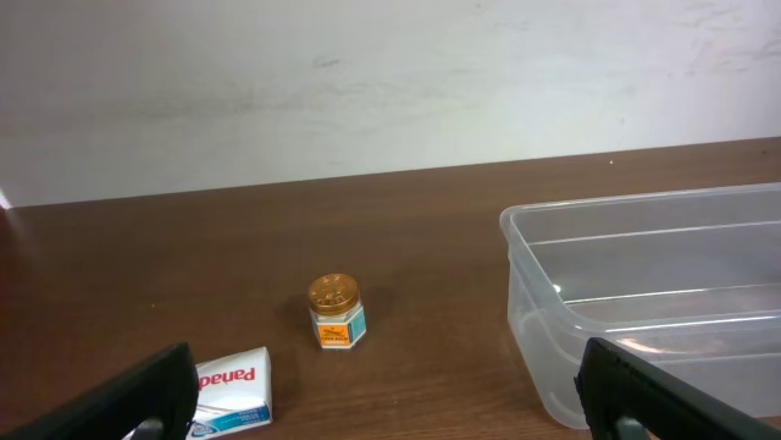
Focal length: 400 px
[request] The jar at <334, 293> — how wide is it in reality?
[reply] 0.038 metres.
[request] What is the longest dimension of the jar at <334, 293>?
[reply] 0.059 metres.
